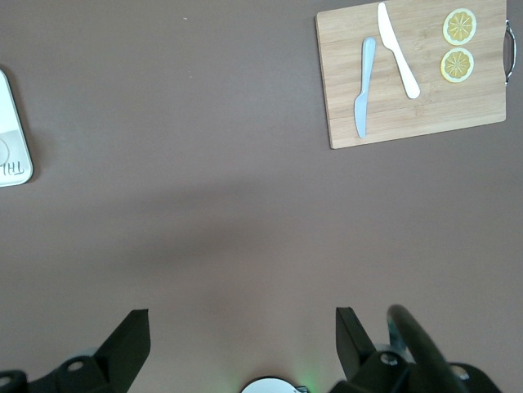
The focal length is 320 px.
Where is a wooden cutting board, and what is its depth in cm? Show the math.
Position in the image: (445, 106)
Opposite edges: (323, 79), (502, 57)
Size in the image = √((502 - 323)² + (79 - 57)²) = 180 px
Physical size ≈ 32.8 cm
Depth = focal length · physical size / size in the image = 320 · 32.8 / 180 = 58.3 cm
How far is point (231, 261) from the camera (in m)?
0.649
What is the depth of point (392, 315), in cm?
11.3
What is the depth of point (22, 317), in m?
0.668
